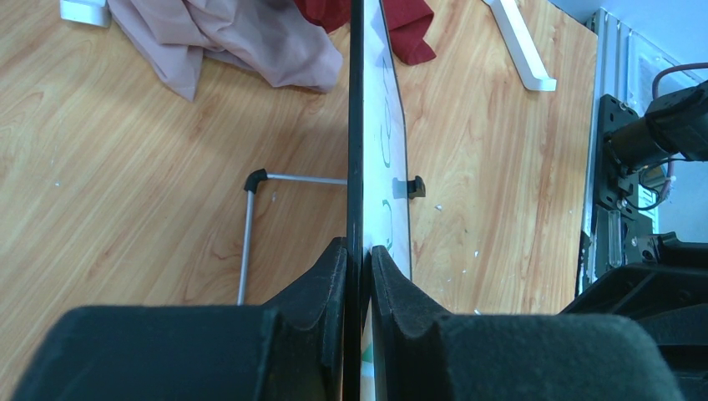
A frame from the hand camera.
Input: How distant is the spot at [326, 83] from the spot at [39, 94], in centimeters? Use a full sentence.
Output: Taking depth into account, the spot at [39, 94] and the spot at [326, 83] are 24 cm apart.
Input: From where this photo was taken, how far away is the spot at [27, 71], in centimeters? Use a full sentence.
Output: Looking through the camera, the spot at [27, 71] is about 29 cm away.
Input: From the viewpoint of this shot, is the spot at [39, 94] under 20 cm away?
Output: no
